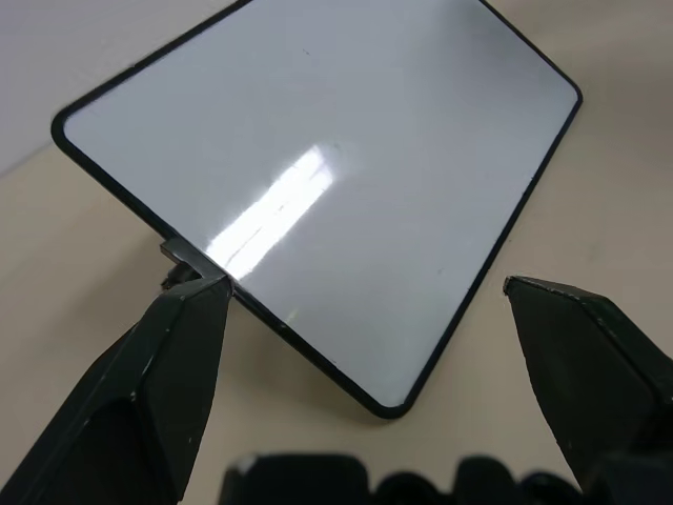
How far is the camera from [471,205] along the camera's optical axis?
22.0 cm

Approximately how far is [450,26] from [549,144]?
0.098 metres

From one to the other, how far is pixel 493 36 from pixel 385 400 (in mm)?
249

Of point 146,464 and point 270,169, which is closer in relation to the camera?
point 146,464

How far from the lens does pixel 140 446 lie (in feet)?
0.201

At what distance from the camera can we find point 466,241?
0.694ft

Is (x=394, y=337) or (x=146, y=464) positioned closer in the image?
(x=146, y=464)

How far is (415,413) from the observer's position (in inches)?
6.94

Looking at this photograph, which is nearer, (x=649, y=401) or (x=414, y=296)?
(x=649, y=401)

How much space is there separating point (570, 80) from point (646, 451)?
1.020 feet

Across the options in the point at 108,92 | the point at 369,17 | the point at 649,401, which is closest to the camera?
the point at 649,401

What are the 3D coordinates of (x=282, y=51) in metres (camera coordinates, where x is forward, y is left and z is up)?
(0.203, 0.027, 0.100)

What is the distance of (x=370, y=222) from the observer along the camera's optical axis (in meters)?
0.192

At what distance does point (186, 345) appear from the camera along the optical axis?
0.236 feet

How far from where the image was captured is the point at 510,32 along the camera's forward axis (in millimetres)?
288

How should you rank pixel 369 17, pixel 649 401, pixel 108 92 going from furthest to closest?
pixel 369 17
pixel 108 92
pixel 649 401

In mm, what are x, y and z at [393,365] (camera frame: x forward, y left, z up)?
(176, -24, -47)

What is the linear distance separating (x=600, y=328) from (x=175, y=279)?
0.430ft

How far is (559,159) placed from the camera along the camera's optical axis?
268 mm

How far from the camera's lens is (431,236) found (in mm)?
204

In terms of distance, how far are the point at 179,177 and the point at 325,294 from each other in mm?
75

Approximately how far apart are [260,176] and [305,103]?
4.7 centimetres

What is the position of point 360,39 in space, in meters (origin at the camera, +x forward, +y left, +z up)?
(0.226, -0.013, 0.118)
